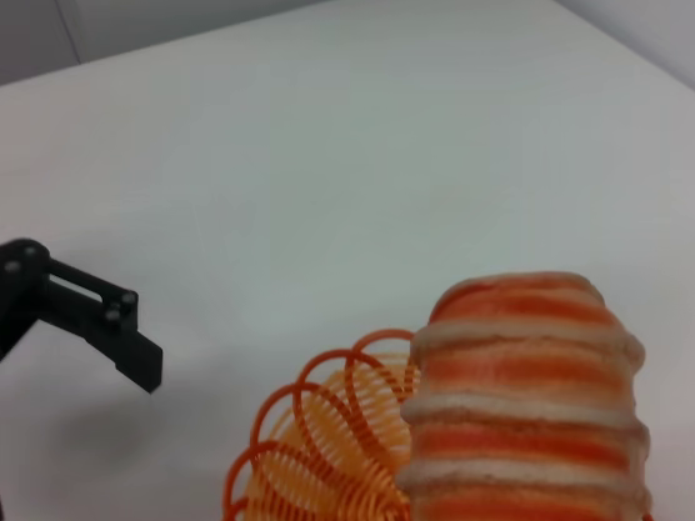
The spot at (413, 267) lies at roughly 16.6 inches from the camera.
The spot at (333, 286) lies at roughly 16.5 inches from the camera.
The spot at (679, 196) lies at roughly 17.4 inches from the camera.
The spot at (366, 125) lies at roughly 21.3 inches from the camera.
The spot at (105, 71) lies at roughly 25.7 inches from the camera.
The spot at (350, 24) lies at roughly 26.4 inches from the camera.
